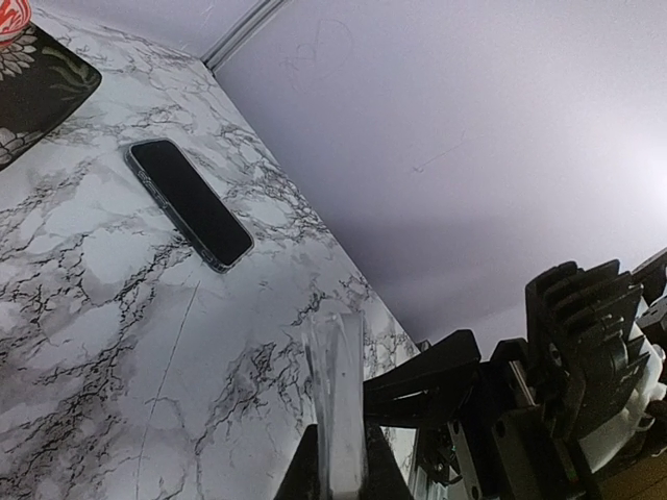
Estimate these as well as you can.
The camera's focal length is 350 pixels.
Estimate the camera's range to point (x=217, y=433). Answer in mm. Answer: 199
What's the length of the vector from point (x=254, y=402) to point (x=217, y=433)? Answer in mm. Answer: 46
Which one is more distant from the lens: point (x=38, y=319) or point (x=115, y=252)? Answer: point (x=115, y=252)
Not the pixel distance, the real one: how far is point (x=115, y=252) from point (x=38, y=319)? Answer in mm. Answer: 82
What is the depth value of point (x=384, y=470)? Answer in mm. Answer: 68
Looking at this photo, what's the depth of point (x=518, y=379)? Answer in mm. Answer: 139
